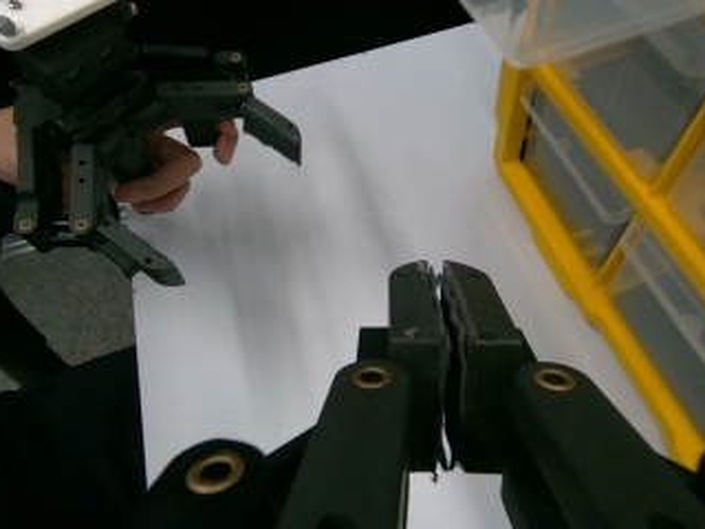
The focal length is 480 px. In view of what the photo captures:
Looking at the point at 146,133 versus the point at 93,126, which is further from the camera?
the point at 146,133

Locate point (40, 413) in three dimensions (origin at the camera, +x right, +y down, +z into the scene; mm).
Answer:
(-258, 124, 416)

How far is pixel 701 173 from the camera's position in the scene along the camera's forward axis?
197mm

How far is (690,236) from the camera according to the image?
21.2 centimetres

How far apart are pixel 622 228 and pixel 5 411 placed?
0.492 metres

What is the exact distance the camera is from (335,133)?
43.8 cm

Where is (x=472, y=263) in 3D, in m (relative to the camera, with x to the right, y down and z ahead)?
(0.091, -0.001, 0.356)

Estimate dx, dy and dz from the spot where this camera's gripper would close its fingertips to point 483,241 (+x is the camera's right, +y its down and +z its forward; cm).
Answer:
(8.5, -2.4, 25.3)

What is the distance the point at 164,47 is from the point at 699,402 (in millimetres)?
348

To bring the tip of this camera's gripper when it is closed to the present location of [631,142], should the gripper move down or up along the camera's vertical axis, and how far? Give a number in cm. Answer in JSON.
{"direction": "up", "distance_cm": 6.9}

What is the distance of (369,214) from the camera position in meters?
0.391

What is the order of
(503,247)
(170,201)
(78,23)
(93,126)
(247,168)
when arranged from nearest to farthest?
1. (78,23)
2. (93,126)
3. (170,201)
4. (503,247)
5. (247,168)

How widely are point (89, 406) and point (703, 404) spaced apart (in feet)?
1.462

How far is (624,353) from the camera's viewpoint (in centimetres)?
28.5

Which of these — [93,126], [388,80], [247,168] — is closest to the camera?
[93,126]

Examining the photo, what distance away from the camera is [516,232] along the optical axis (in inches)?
14.35

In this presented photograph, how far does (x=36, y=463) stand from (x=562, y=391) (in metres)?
0.445

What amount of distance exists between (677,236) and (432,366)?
0.200 meters

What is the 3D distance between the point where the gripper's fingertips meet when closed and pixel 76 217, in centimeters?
18.9

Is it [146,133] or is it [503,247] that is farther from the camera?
[503,247]

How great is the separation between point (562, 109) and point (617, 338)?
14.5cm

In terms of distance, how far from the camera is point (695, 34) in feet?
0.554

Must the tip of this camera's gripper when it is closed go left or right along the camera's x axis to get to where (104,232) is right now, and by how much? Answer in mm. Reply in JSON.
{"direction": "left", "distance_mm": 130}

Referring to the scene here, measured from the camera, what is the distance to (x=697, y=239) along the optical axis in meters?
0.210

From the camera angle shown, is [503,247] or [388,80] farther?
[388,80]

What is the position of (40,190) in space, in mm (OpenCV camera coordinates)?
(-144, -34, 233)

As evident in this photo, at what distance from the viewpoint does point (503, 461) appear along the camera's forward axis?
0.244ft
